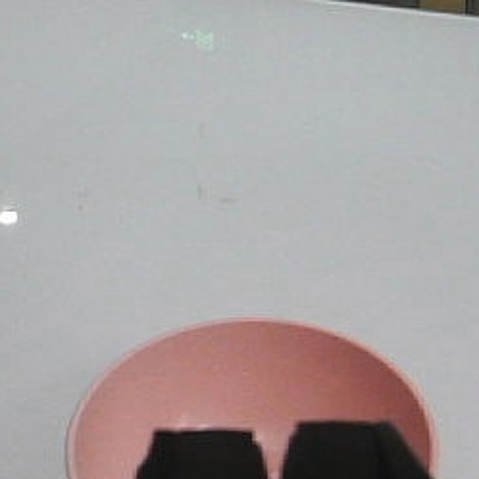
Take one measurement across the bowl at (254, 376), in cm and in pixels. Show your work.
Physical size: about 13.3 cm
Opposite edges: (67, 447), (406, 377)
Size in the image = sqrt((406 - 67)^2 + (447 - 377)^2) = 346 px
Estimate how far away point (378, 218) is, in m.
0.58
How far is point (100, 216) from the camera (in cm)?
58.5
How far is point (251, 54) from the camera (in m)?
0.81
